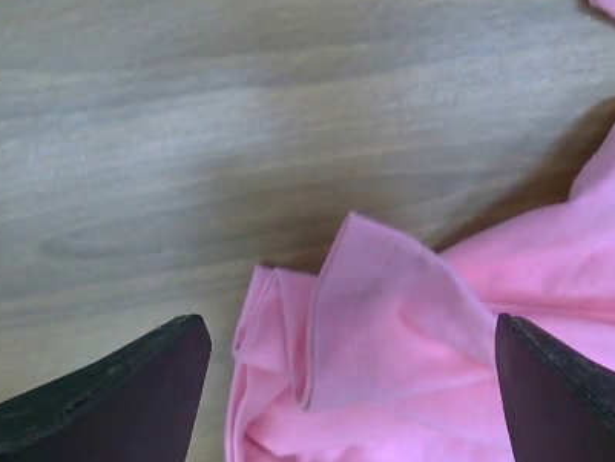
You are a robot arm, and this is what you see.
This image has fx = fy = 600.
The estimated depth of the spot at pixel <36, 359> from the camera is 0.220 meters.
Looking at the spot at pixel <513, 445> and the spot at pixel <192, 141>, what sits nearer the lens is the spot at pixel <513, 445>.
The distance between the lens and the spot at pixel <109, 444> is 0.098 meters.
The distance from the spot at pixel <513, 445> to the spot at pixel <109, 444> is 0.084 meters.
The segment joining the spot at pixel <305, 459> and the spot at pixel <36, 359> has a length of 0.102 meters.
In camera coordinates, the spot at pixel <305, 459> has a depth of 0.218 meters.
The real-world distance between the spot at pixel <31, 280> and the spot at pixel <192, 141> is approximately 0.073 meters.
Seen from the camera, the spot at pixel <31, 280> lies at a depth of 0.215 meters.
